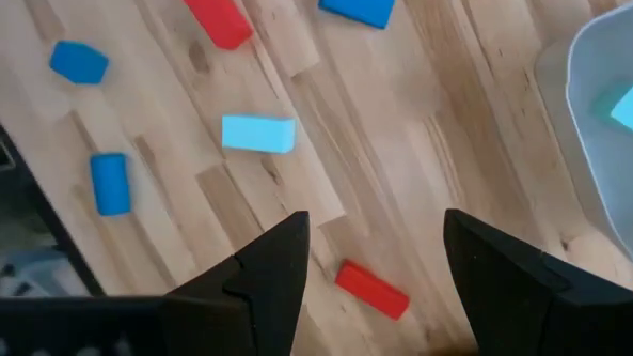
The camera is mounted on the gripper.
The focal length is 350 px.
Operator: To lose sight of the small light teal cube at (630, 105) as quickly as possible by panning, which way should the camera go, left or right?
Robot: left
Operator: If you listed the objects in the order a Hebrew reader scans a line, which comes first, the small light teal cube at (630, 105) or the red bar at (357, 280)?
Robot: the small light teal cube
Operator: If the blue wedge-shaped block at (79, 62)'s image x-coordinate (increasing rightward) were mistakenly reported using the red bar's, would the value be too large or too small?
Robot: too large
Operator: If this photo were flipped upside down, would the red bar appear below the blue wedge-shaped block at (79, 62)?
Robot: no
Operator: Which word, right or left, makes 'the blue wedge-shaped block at (79, 62) is not to the ___ of the gripper' false from the camera's view?
Robot: left
